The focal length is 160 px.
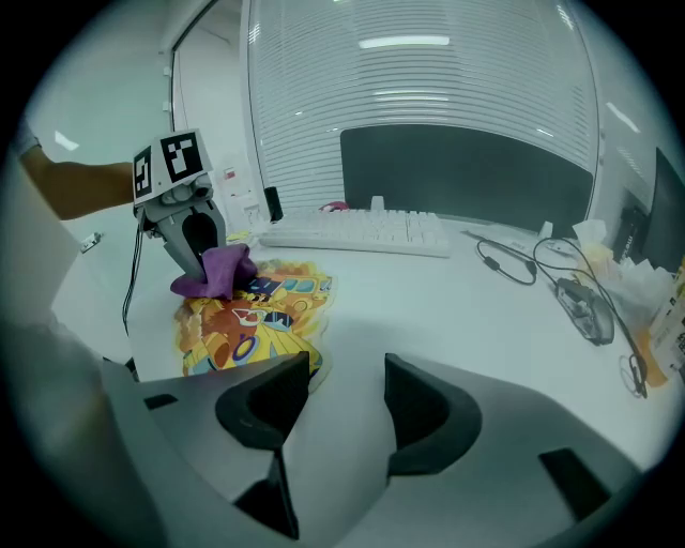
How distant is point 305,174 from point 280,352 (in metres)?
0.589

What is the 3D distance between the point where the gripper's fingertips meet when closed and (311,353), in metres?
0.025

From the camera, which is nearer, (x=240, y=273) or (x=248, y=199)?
(x=240, y=273)

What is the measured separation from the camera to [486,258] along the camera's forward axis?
0.206 m

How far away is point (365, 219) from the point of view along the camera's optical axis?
30.5cm

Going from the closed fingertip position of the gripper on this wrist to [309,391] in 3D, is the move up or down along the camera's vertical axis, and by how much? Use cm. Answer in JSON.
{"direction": "down", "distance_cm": 2.6}

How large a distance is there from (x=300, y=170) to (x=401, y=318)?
1.974ft

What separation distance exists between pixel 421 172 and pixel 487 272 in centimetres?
32.2

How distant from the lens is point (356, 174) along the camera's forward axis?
43.1 cm

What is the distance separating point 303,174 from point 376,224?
0.416 metres

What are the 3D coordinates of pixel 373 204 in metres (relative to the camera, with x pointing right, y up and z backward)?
(0.087, 0.211, -0.459)

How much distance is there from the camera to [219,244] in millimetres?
207

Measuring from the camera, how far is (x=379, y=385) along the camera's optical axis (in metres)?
0.096

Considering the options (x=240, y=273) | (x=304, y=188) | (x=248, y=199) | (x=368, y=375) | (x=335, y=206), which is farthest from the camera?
(x=248, y=199)

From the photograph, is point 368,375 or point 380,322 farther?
point 380,322

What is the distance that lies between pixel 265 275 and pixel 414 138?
18.45 inches

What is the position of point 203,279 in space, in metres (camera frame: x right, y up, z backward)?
(-0.192, -0.007, -0.181)

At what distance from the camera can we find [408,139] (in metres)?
0.328

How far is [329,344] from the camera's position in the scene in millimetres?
127

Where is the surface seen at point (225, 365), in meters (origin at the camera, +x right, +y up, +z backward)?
(-0.100, -0.077, -0.108)

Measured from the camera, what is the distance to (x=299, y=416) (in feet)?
0.263

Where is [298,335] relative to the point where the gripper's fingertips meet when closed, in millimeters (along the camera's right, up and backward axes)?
(-34, -1, -29)

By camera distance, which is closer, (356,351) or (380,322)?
(356,351)

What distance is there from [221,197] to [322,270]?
1.829 m

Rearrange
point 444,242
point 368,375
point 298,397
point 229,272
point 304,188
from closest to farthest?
point 298,397
point 368,375
point 229,272
point 444,242
point 304,188

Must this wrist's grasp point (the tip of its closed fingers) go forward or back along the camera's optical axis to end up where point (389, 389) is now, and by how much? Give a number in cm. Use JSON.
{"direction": "back", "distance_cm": 2.3}

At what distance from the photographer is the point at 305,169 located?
20.06 inches
